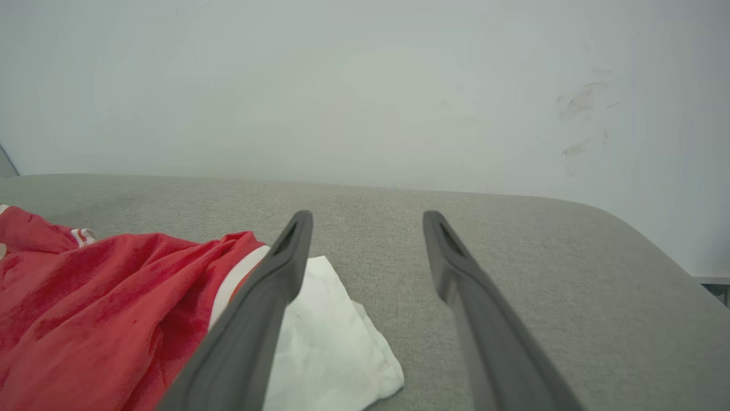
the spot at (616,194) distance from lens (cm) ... 57.6
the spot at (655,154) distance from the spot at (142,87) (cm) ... 105.9
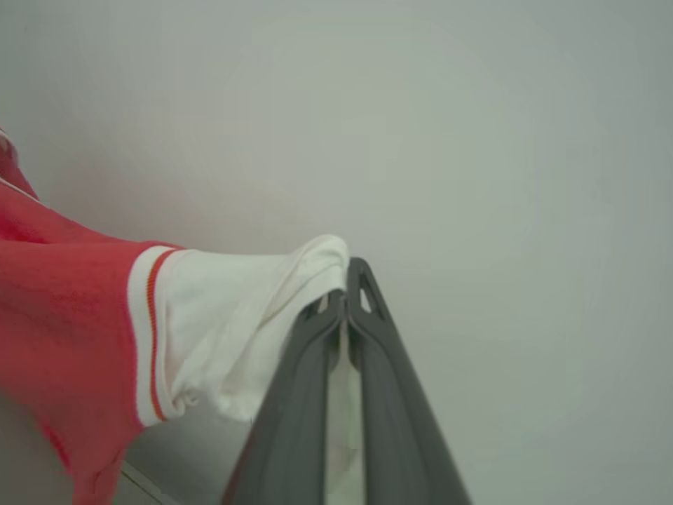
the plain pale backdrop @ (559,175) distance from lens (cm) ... 25.0
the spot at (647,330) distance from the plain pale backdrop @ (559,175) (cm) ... 16.4
